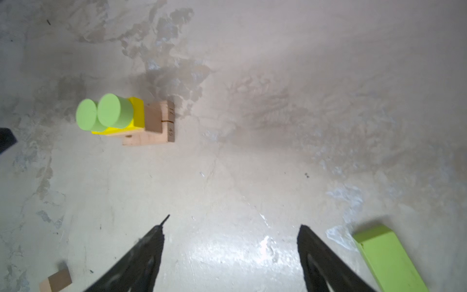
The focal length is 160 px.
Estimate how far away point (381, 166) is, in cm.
15.8
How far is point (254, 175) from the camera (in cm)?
19.1
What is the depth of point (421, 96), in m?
0.151
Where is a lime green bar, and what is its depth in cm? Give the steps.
Pixel: (389, 258)
Edge pixels: (372, 273), (406, 253)
Span in the image = sqrt((406 - 372)^2 + (273 - 253)^2) = 39 px
True span ≈ 3.2 cm
Distance from the camera = focal length * true span / span in the image = 160 * 3.2 / 39 = 13.1 cm
